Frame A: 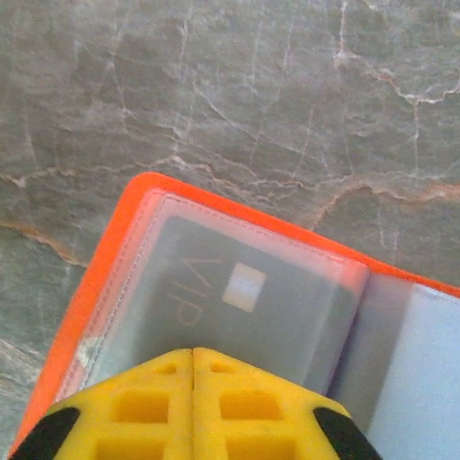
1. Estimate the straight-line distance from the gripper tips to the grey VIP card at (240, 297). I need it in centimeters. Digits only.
2.2
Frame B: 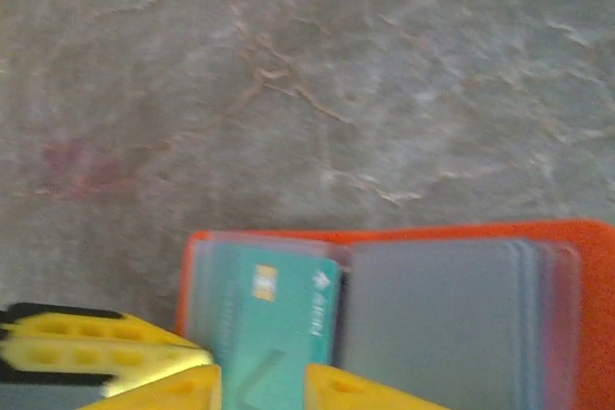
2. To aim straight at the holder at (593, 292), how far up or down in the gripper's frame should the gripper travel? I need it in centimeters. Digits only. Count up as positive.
1.3
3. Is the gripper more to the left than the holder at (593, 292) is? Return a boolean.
true
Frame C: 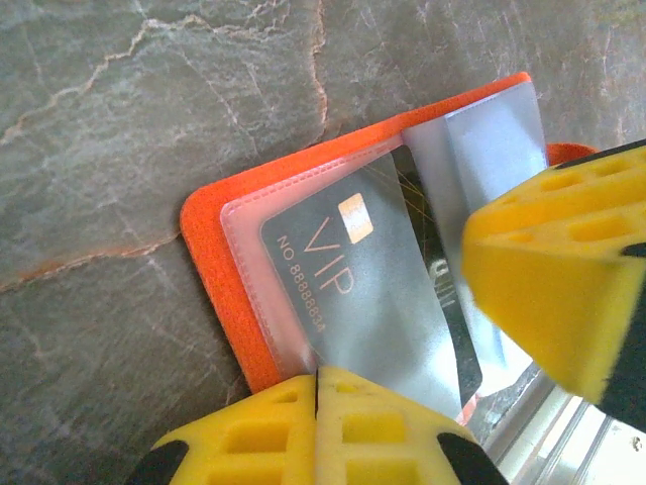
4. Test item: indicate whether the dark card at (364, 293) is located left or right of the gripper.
right
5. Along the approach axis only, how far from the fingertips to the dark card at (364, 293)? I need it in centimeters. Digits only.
1.6
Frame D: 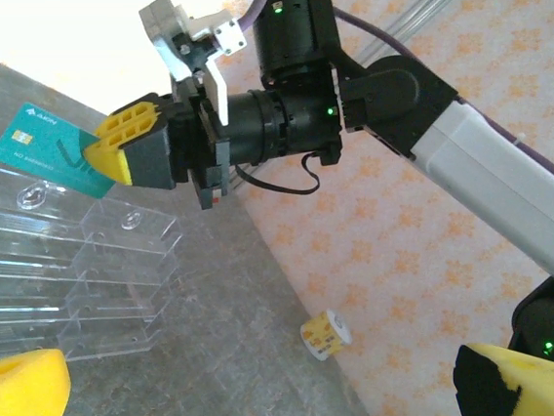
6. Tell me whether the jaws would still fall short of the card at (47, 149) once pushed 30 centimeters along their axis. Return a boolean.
false
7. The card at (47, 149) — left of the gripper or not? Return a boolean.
true
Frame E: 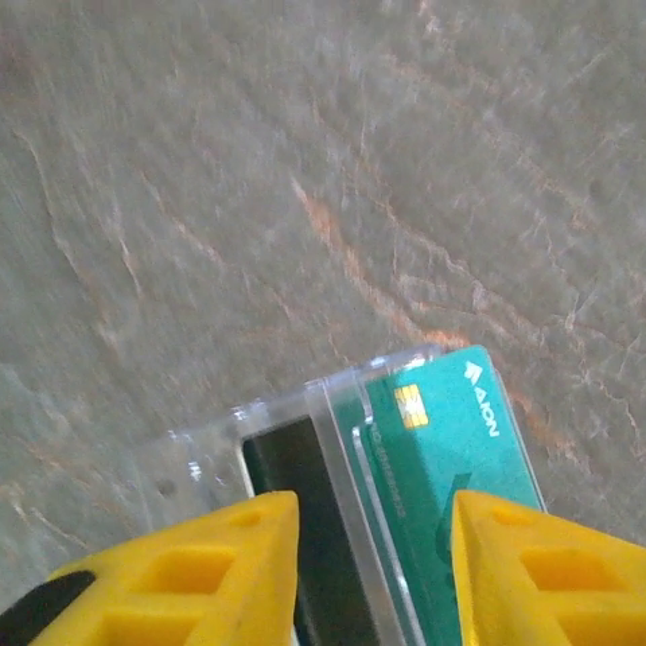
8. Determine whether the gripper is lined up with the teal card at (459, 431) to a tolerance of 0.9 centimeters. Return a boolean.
false
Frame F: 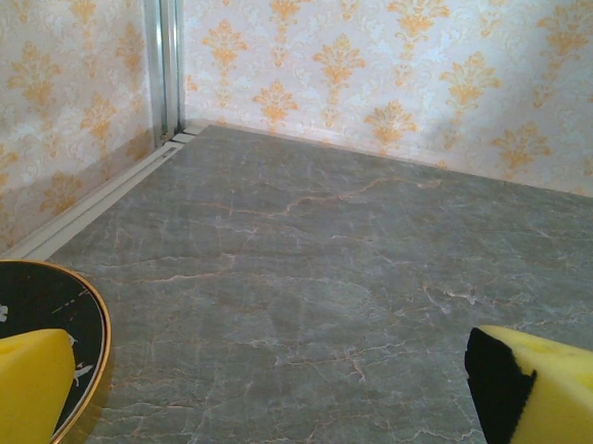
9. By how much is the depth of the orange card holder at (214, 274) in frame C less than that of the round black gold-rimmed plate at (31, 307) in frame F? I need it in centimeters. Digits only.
14.6
